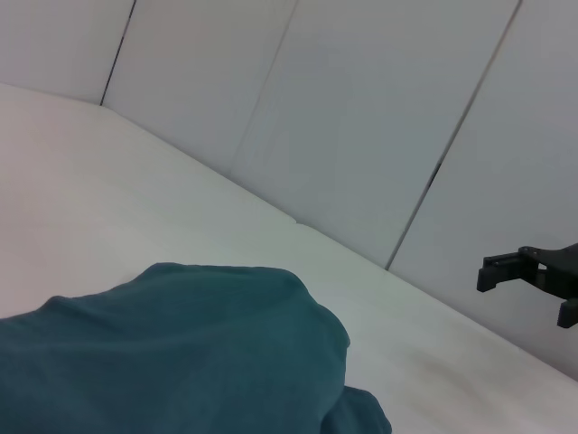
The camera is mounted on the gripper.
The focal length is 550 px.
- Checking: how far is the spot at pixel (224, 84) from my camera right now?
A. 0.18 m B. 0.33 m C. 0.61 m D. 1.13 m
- D.
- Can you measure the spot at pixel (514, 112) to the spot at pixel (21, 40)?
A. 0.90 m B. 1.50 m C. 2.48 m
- A.
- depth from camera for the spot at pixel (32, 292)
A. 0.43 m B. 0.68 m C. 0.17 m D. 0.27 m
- A.
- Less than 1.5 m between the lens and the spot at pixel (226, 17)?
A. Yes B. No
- A.
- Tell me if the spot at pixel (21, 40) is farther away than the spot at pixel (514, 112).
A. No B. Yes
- B.
